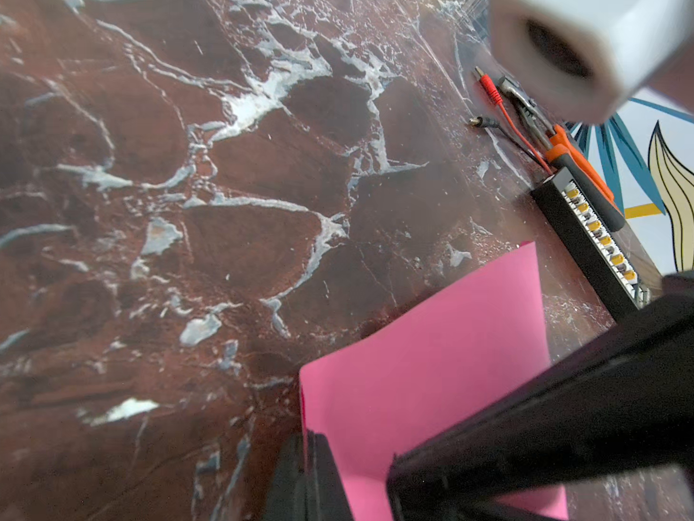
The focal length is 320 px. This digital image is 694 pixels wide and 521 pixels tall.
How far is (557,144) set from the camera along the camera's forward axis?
1.296ft

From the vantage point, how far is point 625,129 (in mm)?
548

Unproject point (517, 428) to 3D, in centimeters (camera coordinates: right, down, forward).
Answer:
(3.3, 3.2, 6.9)

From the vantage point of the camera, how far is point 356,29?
0.248 m

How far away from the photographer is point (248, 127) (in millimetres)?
141

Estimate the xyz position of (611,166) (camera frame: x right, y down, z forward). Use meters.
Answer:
(0.407, -0.137, 0.566)

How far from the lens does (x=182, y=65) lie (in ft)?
0.431

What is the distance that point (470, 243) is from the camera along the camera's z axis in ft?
0.725

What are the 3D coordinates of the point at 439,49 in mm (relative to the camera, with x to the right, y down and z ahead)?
(91, -201, 345)

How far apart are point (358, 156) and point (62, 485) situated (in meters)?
0.173

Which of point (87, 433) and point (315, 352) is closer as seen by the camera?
point (87, 433)

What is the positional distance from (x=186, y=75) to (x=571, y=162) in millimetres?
407

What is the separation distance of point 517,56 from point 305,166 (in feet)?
0.325

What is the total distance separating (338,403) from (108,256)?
8.7 cm

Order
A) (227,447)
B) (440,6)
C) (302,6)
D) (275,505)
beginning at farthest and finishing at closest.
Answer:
(440,6) → (302,6) → (227,447) → (275,505)

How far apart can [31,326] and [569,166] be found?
1.525ft

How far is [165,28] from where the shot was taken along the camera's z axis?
0.438 feet

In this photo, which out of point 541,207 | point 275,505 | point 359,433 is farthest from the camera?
point 541,207

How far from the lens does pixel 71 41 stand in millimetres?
104

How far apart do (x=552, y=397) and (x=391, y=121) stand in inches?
7.45

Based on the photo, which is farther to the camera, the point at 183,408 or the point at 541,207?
the point at 541,207

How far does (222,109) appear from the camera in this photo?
135 millimetres

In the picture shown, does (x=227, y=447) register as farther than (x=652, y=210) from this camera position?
No
